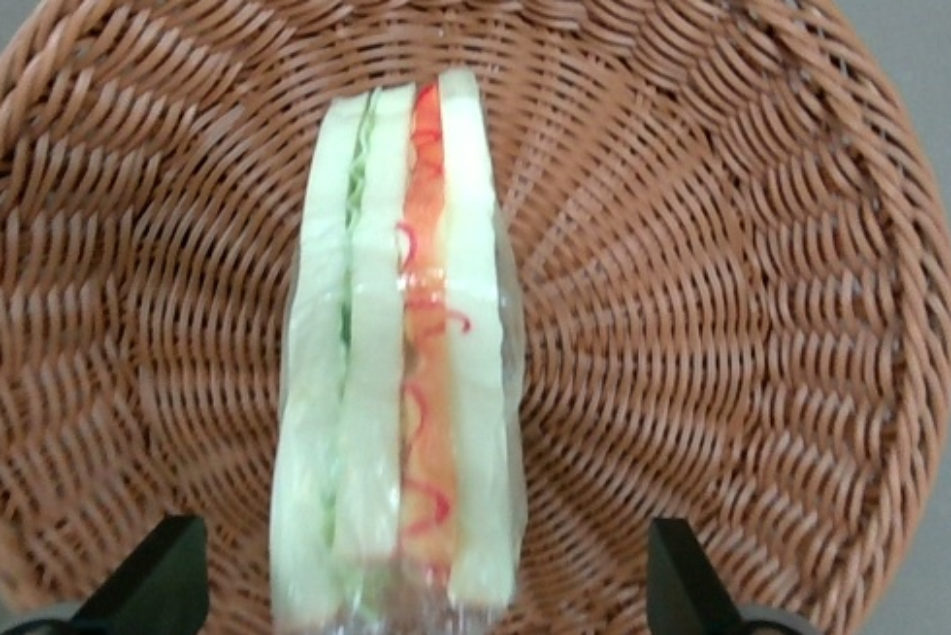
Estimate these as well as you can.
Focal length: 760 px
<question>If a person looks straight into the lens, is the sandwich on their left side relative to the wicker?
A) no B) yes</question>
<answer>A</answer>
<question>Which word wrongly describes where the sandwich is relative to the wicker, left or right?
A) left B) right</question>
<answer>B</answer>
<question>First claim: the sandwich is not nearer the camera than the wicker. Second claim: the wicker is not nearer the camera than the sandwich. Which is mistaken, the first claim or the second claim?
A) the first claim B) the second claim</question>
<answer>A</answer>
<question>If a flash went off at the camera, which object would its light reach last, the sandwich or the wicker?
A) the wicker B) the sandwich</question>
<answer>A</answer>
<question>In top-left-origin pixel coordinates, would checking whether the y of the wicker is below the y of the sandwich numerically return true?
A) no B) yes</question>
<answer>B</answer>
